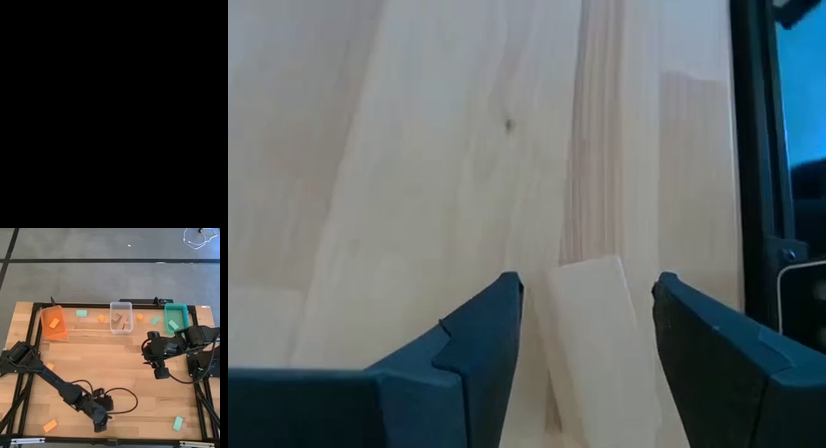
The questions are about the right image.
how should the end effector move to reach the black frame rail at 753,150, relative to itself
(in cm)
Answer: 10.3 cm right / 2.1 cm up / 12.3 cm forward
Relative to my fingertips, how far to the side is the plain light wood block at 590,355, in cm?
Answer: 0.6 cm right
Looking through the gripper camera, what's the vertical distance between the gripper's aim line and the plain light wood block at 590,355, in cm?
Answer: 3.4 cm down
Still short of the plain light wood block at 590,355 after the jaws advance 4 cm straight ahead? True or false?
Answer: false
